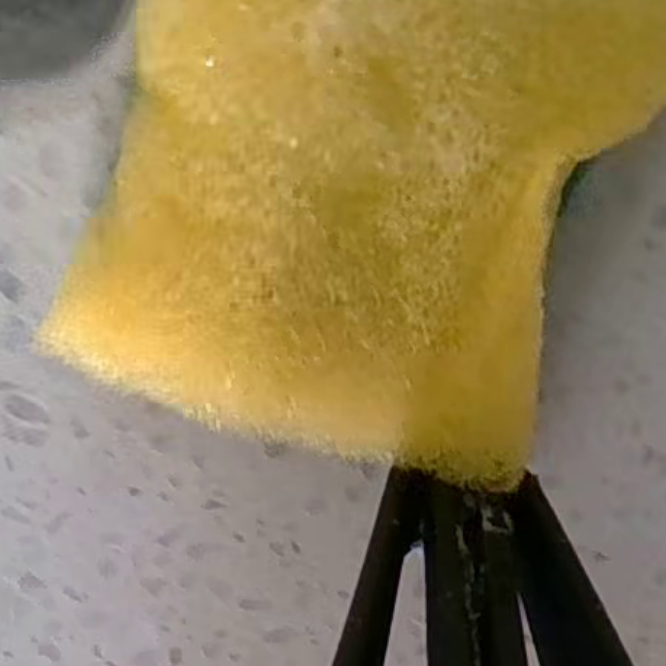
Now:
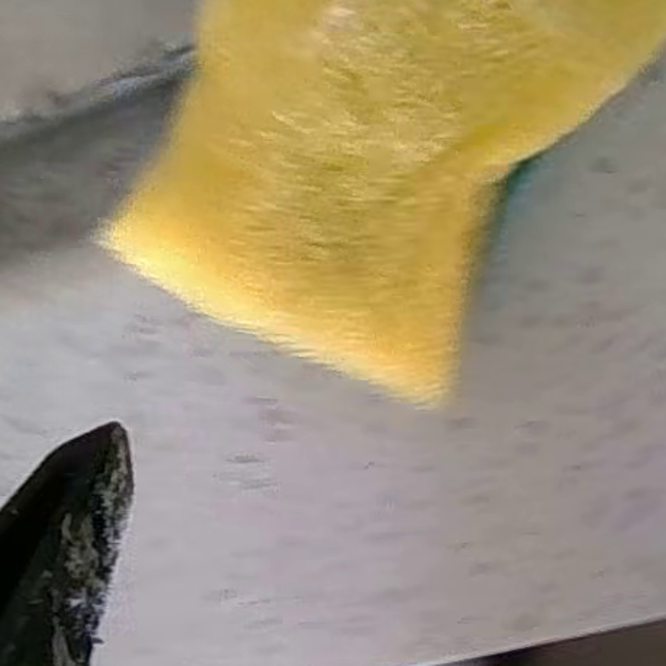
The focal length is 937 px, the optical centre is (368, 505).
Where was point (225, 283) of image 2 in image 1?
moved
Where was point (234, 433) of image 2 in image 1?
out of view
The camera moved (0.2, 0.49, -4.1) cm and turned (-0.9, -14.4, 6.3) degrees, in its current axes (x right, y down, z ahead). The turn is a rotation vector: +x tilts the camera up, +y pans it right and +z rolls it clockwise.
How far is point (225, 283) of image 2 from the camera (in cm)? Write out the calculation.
In image 1: it moved, so can't triangulate
Estimated depth ≈ 14.1 cm
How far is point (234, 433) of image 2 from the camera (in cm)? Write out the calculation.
In image 1: out of view, so can't triangulate
Estimated depth ≈ 17.4 cm
